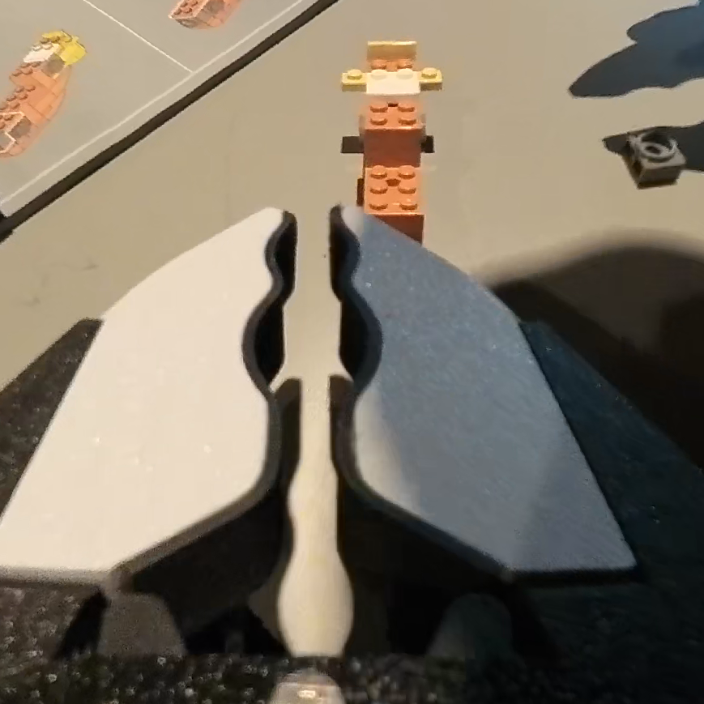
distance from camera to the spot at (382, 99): 19 cm
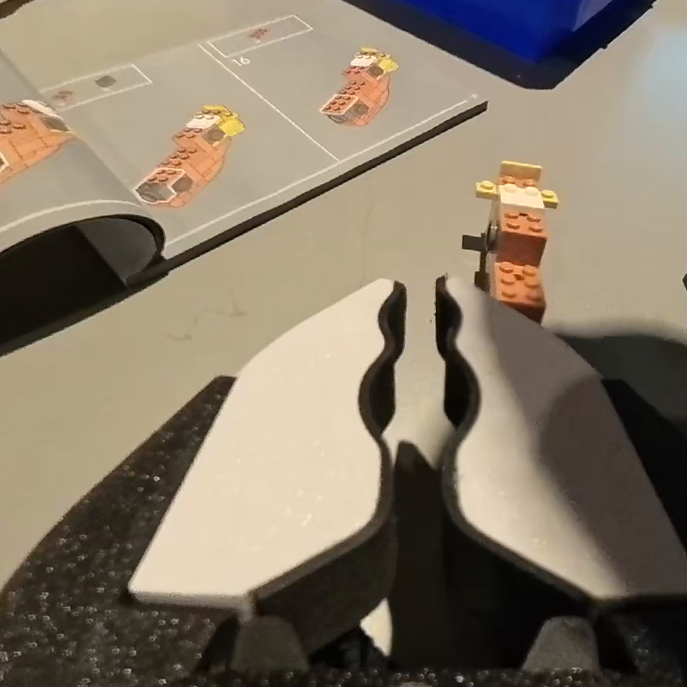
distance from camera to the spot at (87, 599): 7 cm
